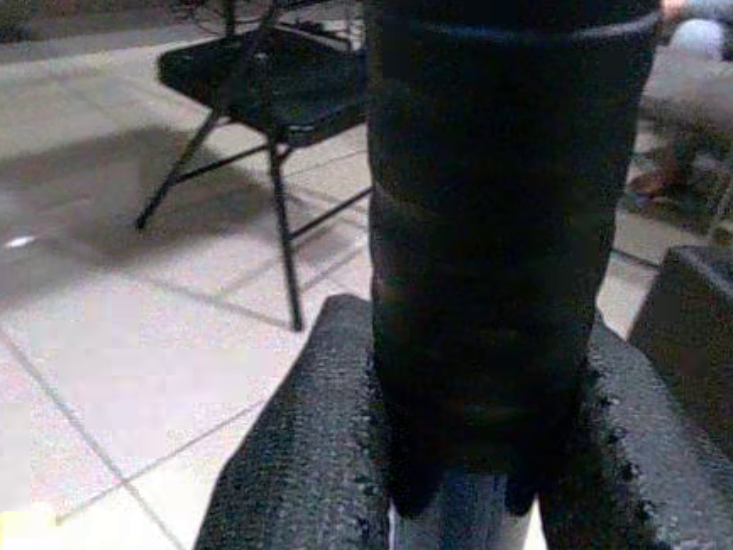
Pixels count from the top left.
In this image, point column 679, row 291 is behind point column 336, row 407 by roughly 96.4 centimetres.
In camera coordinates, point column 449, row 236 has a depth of 6.0 centimetres.
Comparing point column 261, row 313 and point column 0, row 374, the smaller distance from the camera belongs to point column 0, row 374.
